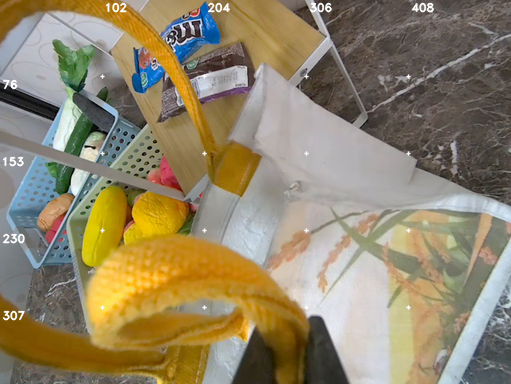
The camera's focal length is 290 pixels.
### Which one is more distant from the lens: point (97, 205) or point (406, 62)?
point (97, 205)

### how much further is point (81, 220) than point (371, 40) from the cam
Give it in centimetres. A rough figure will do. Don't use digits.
seventeen centimetres

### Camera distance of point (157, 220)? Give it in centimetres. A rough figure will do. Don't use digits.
forty-three centimetres

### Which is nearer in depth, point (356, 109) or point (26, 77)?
point (356, 109)

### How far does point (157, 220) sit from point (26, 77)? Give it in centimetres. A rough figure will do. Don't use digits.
fifty-eight centimetres

